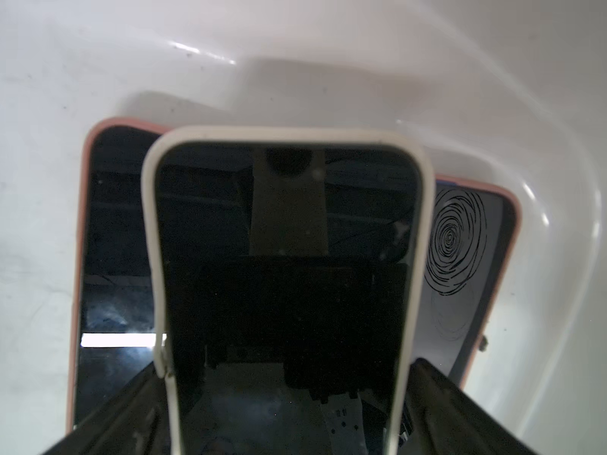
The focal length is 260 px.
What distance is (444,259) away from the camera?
0.10 metres

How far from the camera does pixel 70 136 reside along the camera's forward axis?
0.09 m

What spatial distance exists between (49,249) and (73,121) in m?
0.05

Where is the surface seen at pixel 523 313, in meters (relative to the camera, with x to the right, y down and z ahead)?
(0.101, 0.037, 0.123)

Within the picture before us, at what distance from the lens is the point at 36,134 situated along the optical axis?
0.274 feet

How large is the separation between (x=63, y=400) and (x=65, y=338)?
0.03 m

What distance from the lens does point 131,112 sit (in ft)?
0.28

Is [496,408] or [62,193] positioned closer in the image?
[62,193]

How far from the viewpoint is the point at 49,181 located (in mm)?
88

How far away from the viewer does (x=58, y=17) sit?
7.5 cm

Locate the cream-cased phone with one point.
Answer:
[287, 275]

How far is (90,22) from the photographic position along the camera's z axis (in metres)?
0.08

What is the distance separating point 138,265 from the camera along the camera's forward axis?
91 millimetres

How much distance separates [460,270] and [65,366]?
0.568 feet

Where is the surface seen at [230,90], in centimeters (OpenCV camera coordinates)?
(-2.6, -4.4, 8.7)

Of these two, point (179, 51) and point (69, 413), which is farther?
point (69, 413)

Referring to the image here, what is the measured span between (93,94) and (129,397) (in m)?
0.09

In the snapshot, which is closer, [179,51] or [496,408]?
[179,51]
